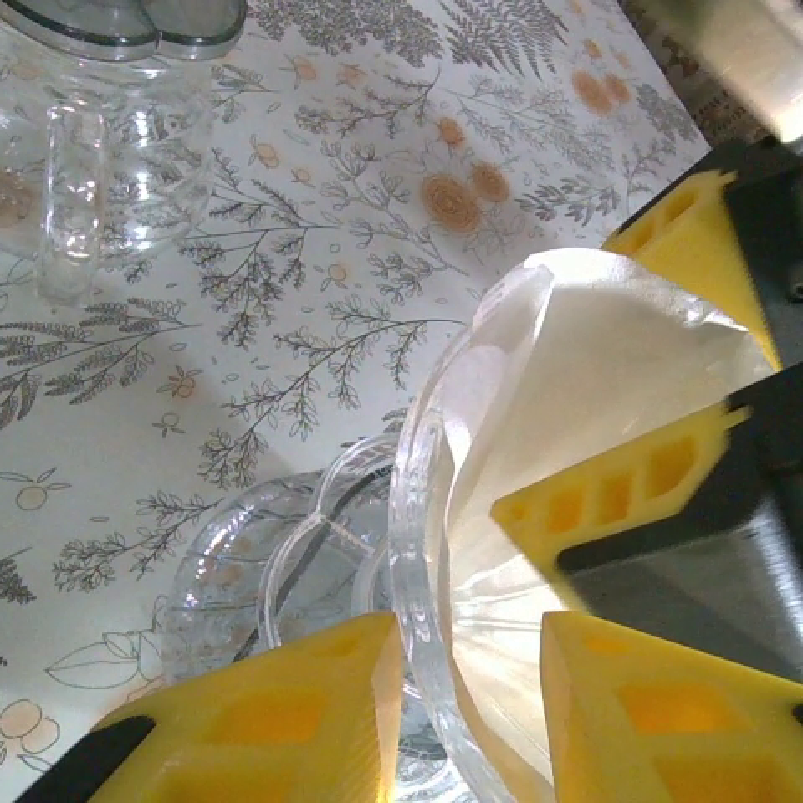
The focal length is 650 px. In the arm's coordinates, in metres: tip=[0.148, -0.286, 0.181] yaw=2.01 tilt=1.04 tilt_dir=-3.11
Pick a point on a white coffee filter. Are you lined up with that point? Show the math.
White coffee filter: at (588, 383)
Spot straight below the gripper: (195, 692)
Offset right in the picture ≈ 0.033 m
Offset up in the picture ≈ 0.053 m
Picture right, in the arm's axes = (cos(yaw), sin(yaw)) = (cos(2.01), sin(2.01)) = (-0.425, 0.905)
Picture up, in the arm's axes = (-sin(yaw), cos(yaw)) = (-0.905, -0.425)
Move = offset right * picture right + offset up * picture up = 0.033 * (-0.425, 0.905) + 0.053 * (-0.905, -0.425) = (-0.062, 0.007) m
Goal = tip + move = (0.148, -0.286) + (-0.062, 0.007) = (0.086, -0.279) m
Length of the move = sqrt((-0.062)^2 + 0.007^2) = 0.062 m
Lined up (within 0.02 m)? 0.062 >= 0.02, so no
